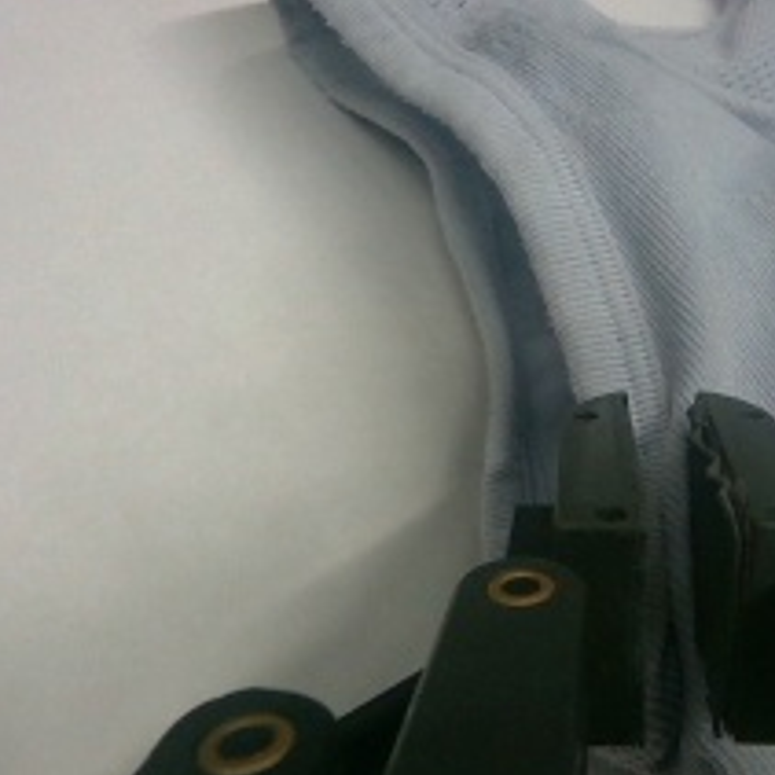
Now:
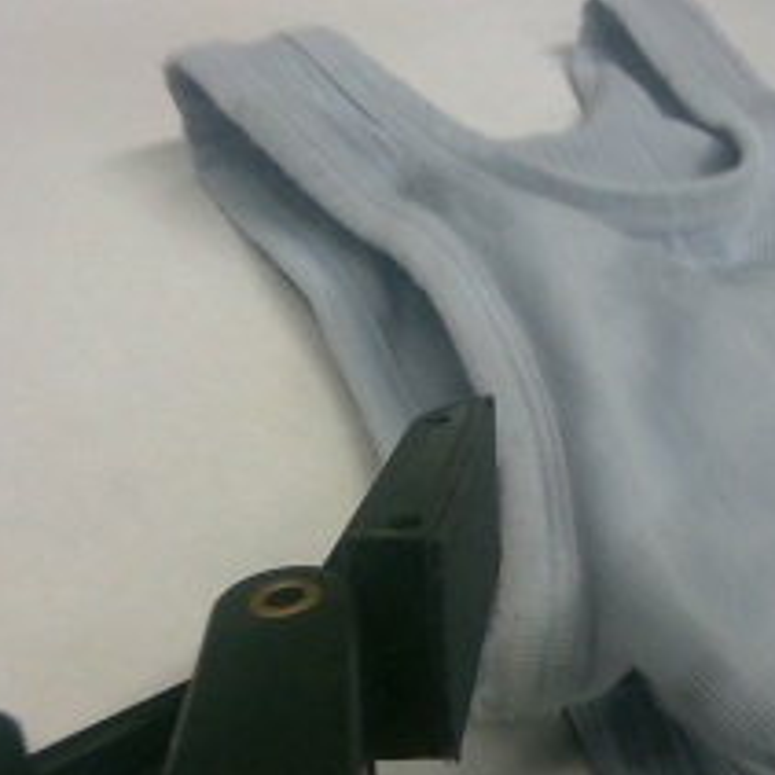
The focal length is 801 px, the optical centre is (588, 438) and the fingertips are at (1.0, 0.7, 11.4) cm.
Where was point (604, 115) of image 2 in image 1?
[743, 18]
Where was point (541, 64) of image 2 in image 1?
out of view
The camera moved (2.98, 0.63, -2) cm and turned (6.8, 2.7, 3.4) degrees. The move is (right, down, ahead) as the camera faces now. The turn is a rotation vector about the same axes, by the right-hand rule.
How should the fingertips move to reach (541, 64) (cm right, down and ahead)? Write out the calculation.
Match in image 1: out of view, so can't triangulate
Depth ≈ 31.9 cm
Right of the camera = (x - centre x) × depth / focal length = (541 - 588) × 31.9 / 801 = -1.9 cm
Down from the camera = (y - centre y) × depth / focal length = (64 - 438) × 31.9 / 801 = -14.9 cm
From the fingertips = (right, down, depth) - fingertips = (-1.9, -14.9, 31.9) - (1.0, 0.7, 11.4) = (-2.9, -15.6, 20.5) cm
Between the fingers? no
